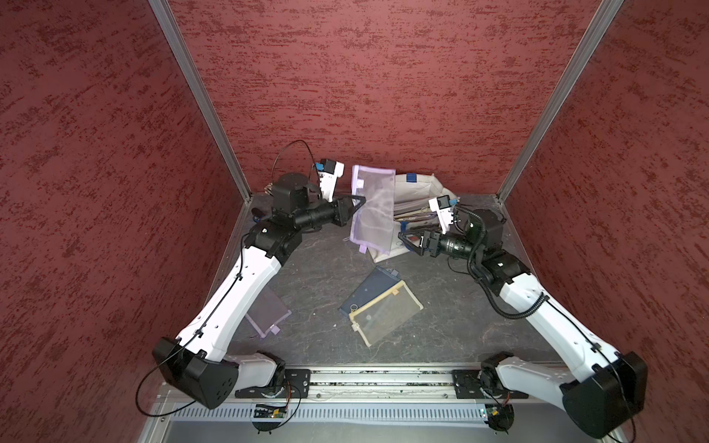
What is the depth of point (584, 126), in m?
0.814
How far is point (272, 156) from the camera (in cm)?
110.9
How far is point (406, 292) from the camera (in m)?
0.917
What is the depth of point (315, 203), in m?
0.563
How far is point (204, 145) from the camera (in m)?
0.952
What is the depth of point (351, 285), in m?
0.949
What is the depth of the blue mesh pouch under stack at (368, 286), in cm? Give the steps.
Physical span ≈ 22.7 cm
Edges: (341, 302), (396, 269)
Span in the image = √((396 − 341)² + (302 − 269)²) = 64 px
Focal length ≈ 270 px
Distance from the camera = focal length × physical span ÷ span in the image = 270 × 22.7 ÷ 64 = 95.8 cm
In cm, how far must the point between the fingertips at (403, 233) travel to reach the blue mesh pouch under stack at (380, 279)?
31.4
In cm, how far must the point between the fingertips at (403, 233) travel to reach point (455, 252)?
14.1
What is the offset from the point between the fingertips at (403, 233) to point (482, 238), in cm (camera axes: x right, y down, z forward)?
13.8, 0.2, -15.9
